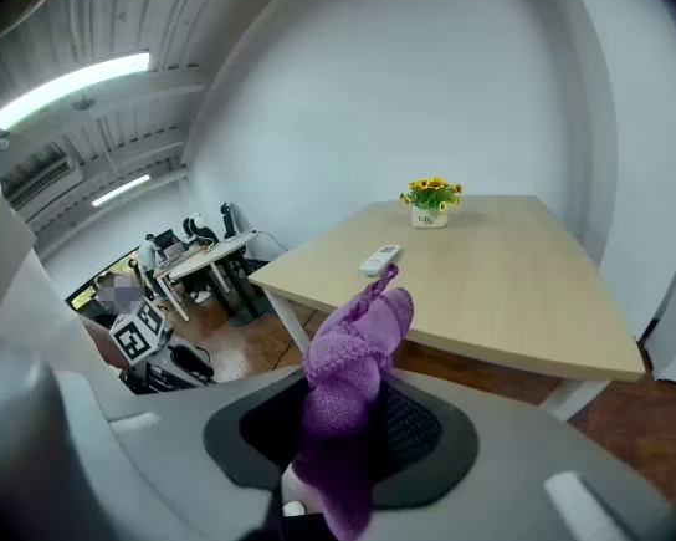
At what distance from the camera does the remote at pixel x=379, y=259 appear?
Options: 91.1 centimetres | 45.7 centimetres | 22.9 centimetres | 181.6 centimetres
45.7 centimetres
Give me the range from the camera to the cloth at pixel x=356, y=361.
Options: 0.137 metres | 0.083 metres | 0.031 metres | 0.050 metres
0.083 metres
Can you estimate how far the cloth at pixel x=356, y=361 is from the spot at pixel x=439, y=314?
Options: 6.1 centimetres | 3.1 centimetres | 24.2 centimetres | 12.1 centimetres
24.2 centimetres
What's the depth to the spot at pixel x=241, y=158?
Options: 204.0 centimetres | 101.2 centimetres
204.0 centimetres
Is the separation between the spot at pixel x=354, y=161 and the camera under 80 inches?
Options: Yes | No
Yes
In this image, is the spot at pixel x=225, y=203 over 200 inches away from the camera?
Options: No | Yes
No
